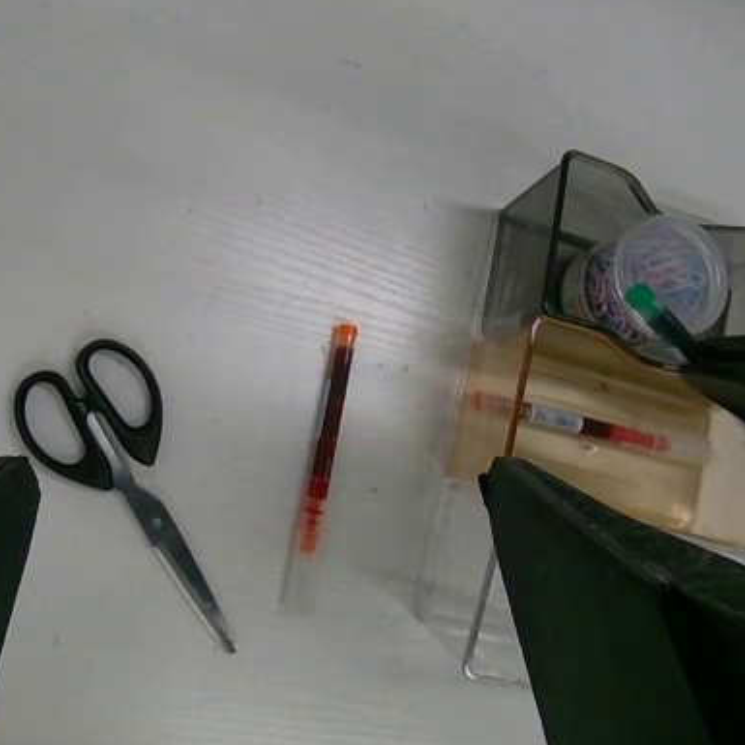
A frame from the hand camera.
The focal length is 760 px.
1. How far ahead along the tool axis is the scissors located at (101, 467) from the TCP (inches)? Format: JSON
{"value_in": 4.2}
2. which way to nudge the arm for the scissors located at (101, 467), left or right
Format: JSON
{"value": "left"}
